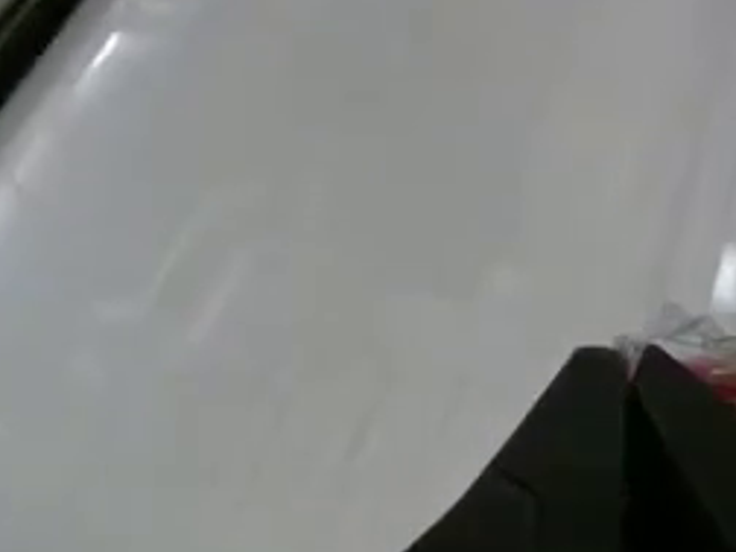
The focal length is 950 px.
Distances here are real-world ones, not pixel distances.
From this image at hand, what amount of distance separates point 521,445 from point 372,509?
21.1cm

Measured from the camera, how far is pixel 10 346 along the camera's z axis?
367 mm

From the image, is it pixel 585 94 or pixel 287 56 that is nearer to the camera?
pixel 585 94

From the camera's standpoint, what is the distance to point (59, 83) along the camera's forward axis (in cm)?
44.8

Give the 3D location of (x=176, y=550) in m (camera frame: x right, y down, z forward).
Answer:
(-0.055, 0.082, 0.299)

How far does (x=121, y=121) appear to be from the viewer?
420mm

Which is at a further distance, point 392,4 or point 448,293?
point 392,4

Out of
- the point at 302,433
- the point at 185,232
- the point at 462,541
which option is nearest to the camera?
the point at 462,541

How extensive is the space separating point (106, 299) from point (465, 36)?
17.0cm

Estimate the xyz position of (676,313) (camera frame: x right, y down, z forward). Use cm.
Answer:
(9.4, 1.2, 27.9)

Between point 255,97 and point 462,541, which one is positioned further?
point 255,97

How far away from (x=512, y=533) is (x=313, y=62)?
1.163 ft

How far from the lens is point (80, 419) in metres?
0.338

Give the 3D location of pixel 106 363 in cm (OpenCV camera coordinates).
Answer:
(-8.7, 3.0, 34.6)

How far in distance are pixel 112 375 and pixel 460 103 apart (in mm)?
158

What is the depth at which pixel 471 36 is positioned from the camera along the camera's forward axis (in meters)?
0.381

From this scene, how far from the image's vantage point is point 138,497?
1.027 feet

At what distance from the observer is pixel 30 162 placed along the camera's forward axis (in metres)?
0.423

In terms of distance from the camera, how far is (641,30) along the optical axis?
35.2cm

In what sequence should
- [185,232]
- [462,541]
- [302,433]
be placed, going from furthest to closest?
[185,232] > [302,433] > [462,541]

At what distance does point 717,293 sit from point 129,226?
0.731ft

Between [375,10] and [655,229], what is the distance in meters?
0.170

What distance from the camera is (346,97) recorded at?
15.12 inches
